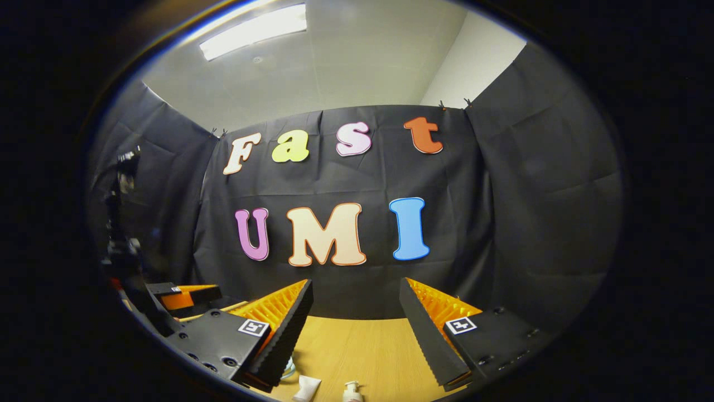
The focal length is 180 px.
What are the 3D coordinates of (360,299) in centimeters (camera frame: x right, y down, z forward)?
(1.8, 49.4, 72.7)

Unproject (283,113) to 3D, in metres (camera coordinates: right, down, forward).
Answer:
(-1.180, -1.694, 2.336)

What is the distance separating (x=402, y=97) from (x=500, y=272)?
8.790 feet

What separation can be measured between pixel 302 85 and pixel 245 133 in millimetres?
1432

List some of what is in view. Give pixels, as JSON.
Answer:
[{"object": "tube", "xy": [306, 388]}]

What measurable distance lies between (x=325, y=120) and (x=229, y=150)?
2.509 ft

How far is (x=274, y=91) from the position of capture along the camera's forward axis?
1.799 meters

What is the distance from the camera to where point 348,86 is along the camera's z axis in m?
1.901

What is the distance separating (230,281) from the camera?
79.4 centimetres

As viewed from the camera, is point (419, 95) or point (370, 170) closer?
point (370, 170)

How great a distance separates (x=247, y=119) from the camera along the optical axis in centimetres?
227.2

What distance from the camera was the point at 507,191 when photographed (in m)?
0.642

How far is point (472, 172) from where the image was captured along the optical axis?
78.3 centimetres

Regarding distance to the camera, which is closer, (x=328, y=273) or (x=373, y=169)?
(x=328, y=273)

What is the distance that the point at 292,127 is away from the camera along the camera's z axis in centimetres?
101.4

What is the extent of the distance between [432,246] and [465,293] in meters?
0.364

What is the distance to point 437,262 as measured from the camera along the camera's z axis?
717mm

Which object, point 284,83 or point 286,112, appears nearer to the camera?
point 284,83
